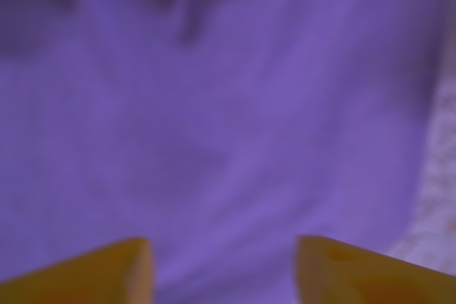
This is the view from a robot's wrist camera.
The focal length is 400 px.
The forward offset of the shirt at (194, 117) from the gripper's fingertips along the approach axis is 11.0 centimetres.
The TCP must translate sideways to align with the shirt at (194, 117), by 1.4 centimetres left.
